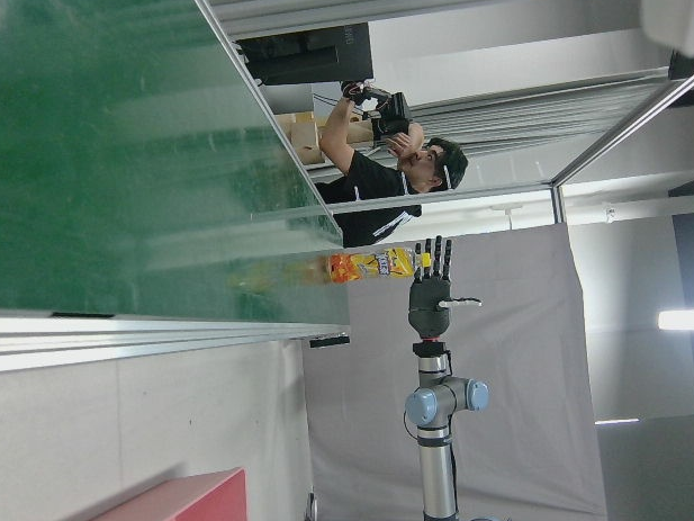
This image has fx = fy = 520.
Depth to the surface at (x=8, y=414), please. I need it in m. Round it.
about 0.44 m

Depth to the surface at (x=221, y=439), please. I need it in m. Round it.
about 0.93 m

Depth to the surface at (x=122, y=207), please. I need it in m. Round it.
about 0.26 m

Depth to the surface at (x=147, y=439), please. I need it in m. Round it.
about 0.67 m

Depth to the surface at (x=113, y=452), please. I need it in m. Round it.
about 0.59 m

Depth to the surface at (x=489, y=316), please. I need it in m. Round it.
about 1.69 m

